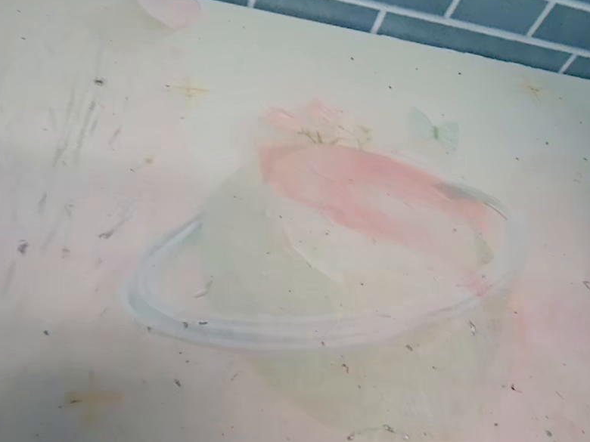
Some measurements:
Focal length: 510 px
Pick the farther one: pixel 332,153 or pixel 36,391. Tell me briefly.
Pixel 332,153 is the more distant one.
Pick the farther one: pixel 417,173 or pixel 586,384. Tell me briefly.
Pixel 417,173 is the more distant one.
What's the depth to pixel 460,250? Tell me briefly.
0.347 m or so.
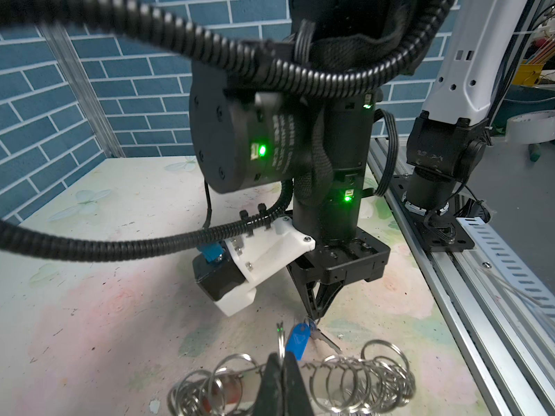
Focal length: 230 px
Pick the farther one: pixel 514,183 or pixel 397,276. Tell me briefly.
Pixel 514,183 is the more distant one.
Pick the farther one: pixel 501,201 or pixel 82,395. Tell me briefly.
Pixel 501,201 is the more distant one.
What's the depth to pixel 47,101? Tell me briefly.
0.555 m or so.
